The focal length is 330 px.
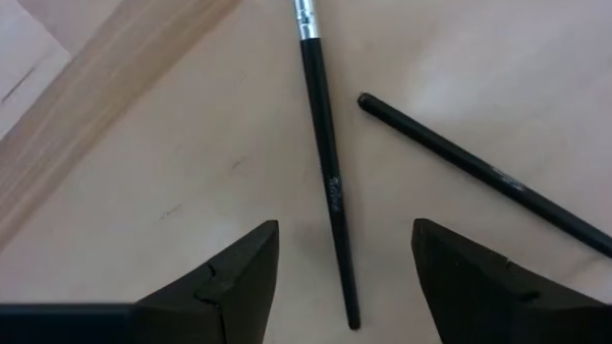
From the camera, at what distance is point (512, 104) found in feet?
0.324

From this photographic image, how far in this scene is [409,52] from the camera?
0.096 metres

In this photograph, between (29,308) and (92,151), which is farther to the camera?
(92,151)

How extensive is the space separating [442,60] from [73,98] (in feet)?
0.375

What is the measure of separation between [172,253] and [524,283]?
109mm

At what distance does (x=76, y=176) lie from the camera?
0.374 feet

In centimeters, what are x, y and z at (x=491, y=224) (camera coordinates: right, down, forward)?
(6.4, 1.8, 11.2)

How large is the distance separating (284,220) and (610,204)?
0.364ft

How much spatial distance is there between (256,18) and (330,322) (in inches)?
4.35

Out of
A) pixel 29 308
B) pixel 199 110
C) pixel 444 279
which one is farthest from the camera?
pixel 199 110

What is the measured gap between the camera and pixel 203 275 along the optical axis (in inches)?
2.71

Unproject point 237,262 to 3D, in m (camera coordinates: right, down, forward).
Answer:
(-0.015, 0.020, 0.075)

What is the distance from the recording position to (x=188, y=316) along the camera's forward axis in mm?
48

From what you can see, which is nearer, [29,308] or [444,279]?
[29,308]

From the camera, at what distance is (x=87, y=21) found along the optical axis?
3.86 inches

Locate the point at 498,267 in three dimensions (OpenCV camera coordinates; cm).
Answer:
(4.2, 2.1, 6.9)

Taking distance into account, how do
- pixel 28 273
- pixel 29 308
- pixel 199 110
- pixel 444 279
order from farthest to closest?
1. pixel 28 273
2. pixel 199 110
3. pixel 444 279
4. pixel 29 308

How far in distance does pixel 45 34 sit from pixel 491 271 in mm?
136

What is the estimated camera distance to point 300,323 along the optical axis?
129 mm

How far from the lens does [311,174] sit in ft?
0.358

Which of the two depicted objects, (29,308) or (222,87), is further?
(222,87)

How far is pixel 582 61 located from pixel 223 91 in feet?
0.353

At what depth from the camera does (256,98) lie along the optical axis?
0.335 ft
